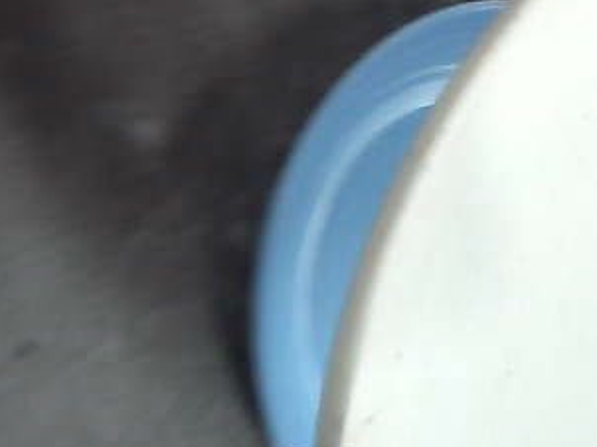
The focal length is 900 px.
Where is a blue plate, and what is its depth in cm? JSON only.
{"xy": [339, 216], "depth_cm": 29.0}
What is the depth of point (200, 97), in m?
0.27
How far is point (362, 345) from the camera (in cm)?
10.5
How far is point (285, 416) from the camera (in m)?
0.28
